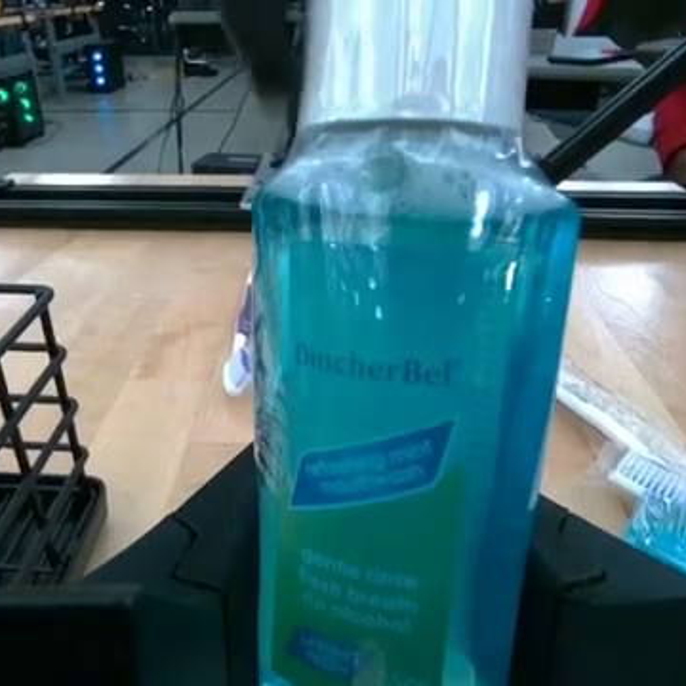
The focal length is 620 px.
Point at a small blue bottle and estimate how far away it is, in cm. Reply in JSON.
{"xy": [416, 227], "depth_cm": 5.5}
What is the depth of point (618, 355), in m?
0.355
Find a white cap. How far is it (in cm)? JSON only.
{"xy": [410, 58], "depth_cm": 5.9}
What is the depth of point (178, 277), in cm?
45.9
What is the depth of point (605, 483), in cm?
26.4
